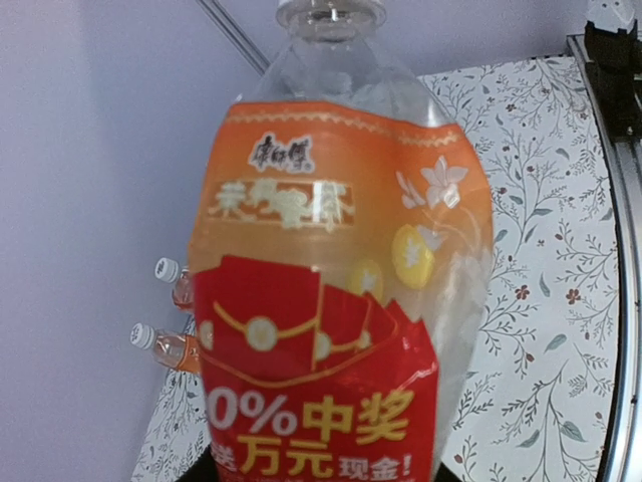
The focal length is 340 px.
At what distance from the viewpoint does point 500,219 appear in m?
0.410

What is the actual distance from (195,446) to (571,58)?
0.971 meters

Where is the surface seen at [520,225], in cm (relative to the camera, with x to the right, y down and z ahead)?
(26.1, -1.5, 38.9)

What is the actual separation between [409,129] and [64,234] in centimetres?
61.7

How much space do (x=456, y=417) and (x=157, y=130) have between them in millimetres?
703

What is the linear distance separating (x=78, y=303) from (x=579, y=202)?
79.0 cm

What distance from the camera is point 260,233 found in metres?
0.049

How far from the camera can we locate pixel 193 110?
0.689m

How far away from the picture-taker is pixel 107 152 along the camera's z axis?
54.0 centimetres

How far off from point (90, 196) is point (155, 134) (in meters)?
0.187

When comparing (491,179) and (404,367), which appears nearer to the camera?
(404,367)

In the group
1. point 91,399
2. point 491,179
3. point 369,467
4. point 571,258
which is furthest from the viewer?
point 91,399

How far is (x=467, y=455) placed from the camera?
28.7 centimetres

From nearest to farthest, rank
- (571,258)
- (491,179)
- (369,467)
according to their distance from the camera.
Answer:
(369,467) < (571,258) < (491,179)

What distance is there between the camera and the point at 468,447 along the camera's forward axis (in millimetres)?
291

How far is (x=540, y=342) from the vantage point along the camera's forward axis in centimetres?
30.7

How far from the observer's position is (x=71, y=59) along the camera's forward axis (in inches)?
18.07

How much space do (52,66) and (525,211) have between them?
2.614 feet

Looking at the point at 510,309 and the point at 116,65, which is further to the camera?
the point at 116,65

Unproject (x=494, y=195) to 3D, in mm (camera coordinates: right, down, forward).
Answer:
(246, -58, 433)

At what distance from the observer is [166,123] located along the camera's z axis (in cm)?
63.7

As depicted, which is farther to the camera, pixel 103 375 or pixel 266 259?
pixel 103 375

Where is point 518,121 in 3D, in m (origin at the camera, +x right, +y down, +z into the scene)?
(0.325, -0.188, 0.469)
